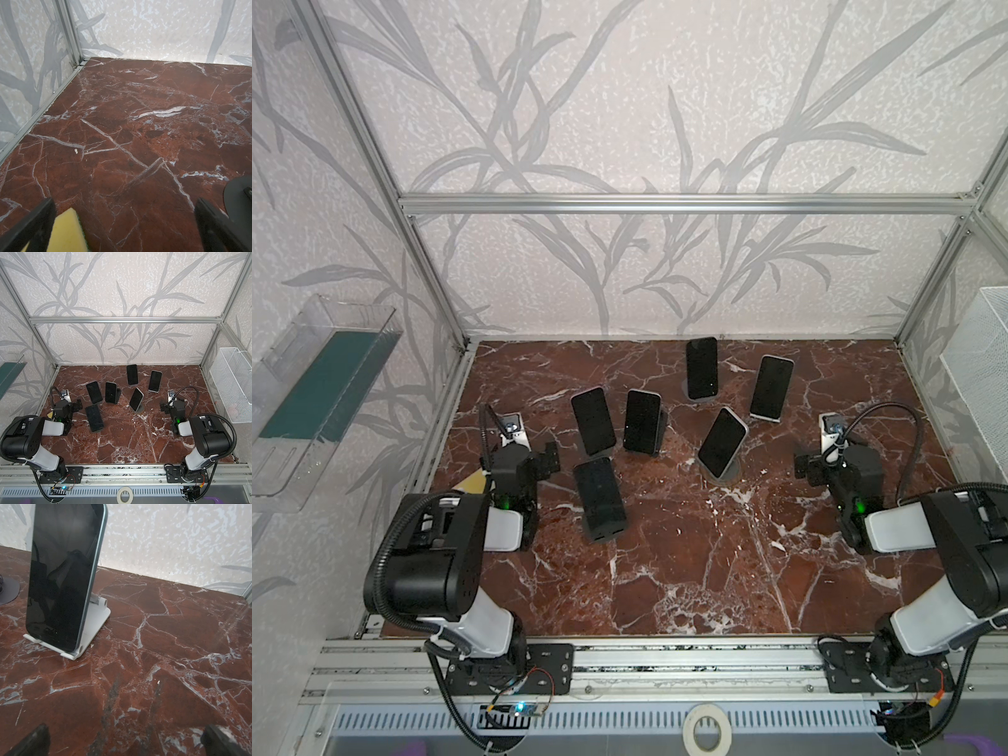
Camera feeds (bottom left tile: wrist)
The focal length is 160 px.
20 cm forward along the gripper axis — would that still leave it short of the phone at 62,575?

Nope

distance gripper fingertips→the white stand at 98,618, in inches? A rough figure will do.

roughly 7 in

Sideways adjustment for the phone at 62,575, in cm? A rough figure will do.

Should be 6 cm left.

